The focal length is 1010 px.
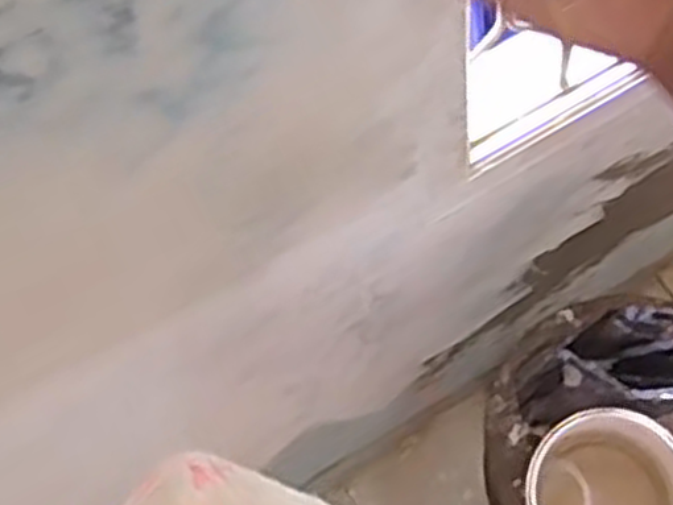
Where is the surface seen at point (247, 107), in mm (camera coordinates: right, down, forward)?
(-56, -94, 657)

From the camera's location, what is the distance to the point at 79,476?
3.703ft

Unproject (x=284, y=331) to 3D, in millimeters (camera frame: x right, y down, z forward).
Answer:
(-50, 78, 1039)

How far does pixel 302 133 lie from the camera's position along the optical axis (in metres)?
0.726

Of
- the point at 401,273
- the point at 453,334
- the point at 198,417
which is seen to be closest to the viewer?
the point at 401,273

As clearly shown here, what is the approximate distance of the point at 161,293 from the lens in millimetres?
863

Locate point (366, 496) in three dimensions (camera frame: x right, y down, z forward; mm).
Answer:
(48, 362, 1557)

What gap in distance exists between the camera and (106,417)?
1.074 m

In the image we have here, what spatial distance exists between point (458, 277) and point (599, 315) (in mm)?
157

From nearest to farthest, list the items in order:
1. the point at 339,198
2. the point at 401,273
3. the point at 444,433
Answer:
the point at 339,198, the point at 401,273, the point at 444,433

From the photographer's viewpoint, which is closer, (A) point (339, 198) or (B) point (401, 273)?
(A) point (339, 198)

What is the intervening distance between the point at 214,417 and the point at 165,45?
27.47 inches

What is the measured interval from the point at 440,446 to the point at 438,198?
70.8 centimetres

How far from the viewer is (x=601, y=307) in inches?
42.47

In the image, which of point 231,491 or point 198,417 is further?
point 198,417

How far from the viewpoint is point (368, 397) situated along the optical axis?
1.286 m

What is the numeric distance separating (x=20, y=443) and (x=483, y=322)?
0.559m

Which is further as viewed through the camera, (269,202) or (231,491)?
(269,202)

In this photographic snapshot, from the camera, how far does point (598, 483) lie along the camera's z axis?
110.0 centimetres

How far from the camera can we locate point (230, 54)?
0.563 metres

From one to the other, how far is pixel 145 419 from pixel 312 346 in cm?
19.2

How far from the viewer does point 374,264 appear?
0.972 m

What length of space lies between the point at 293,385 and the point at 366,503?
0.468 m
